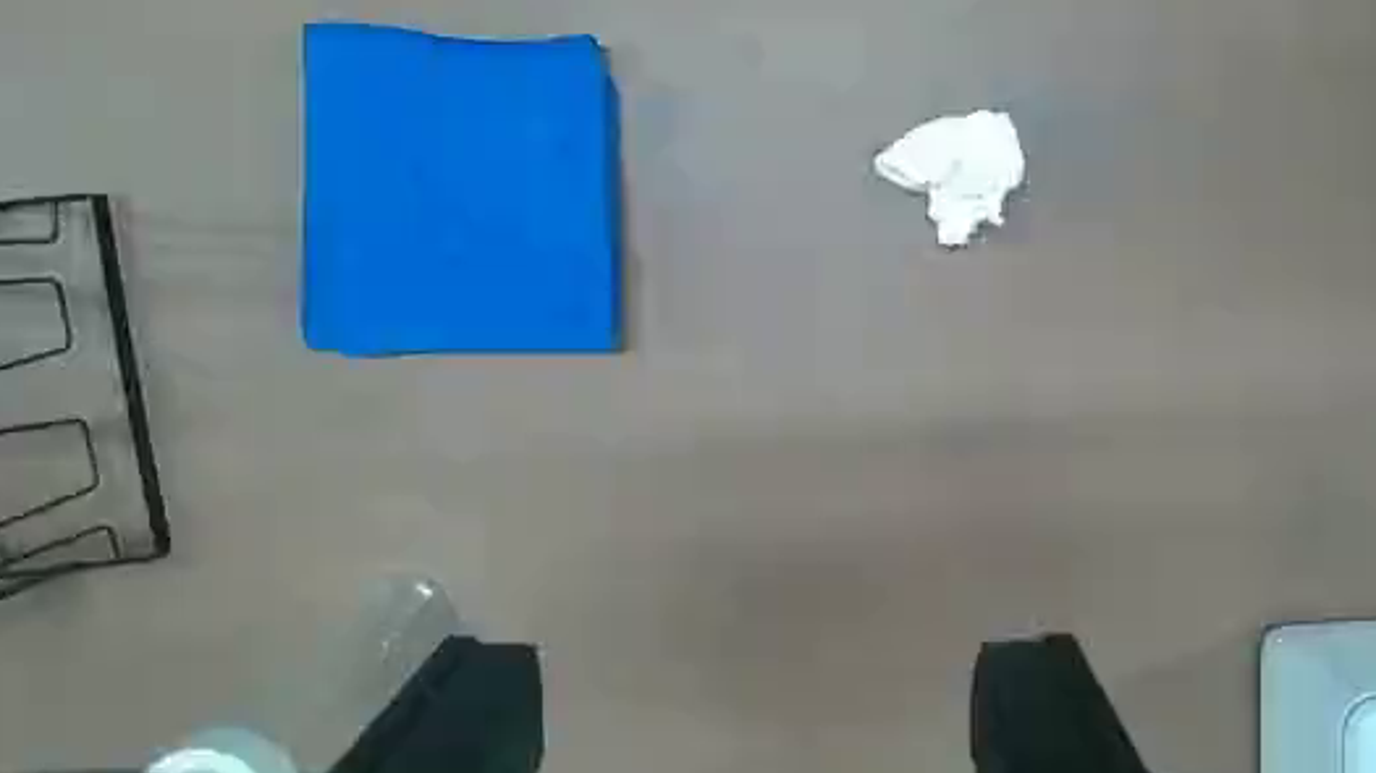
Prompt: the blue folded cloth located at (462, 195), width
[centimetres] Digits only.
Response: 17.9

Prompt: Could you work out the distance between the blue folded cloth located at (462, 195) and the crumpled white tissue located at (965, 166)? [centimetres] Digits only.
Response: 29.7

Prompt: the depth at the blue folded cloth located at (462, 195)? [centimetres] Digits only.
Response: 58.7

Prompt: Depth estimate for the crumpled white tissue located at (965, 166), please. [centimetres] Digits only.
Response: 61.3

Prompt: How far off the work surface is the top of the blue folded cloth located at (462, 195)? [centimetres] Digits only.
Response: 3.0

